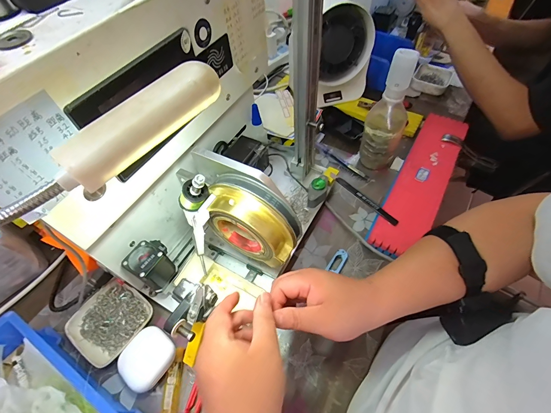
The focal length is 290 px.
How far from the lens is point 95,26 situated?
0.209 meters

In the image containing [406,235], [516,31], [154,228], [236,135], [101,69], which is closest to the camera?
[101,69]

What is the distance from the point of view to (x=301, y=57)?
0.354m

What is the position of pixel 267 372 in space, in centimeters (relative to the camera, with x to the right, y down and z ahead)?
(-0.6, 14.2, 24.4)

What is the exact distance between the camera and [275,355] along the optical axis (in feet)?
0.831

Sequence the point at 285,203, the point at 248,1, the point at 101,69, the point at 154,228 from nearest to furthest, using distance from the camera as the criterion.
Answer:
the point at 101,69 → the point at 285,203 → the point at 248,1 → the point at 154,228

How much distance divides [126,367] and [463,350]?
15.54 inches

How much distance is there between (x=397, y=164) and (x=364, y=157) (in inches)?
2.98

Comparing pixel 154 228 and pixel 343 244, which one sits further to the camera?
pixel 343 244

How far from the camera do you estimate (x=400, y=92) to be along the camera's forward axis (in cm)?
43.5

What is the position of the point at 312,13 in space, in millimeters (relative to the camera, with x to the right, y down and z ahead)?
(41, -213, 316)

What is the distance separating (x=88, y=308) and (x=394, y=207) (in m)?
0.502

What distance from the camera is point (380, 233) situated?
0.459 m

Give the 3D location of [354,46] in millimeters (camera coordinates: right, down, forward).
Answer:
(164, -335, 597)

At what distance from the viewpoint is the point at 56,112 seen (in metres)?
0.209

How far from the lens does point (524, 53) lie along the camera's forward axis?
700mm

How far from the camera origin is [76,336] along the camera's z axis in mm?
399

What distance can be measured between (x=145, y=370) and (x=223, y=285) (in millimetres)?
141

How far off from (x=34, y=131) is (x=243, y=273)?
314 millimetres

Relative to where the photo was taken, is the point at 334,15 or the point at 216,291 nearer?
the point at 216,291

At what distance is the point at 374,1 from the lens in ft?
2.320

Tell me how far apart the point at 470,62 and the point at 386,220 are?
1.083 feet
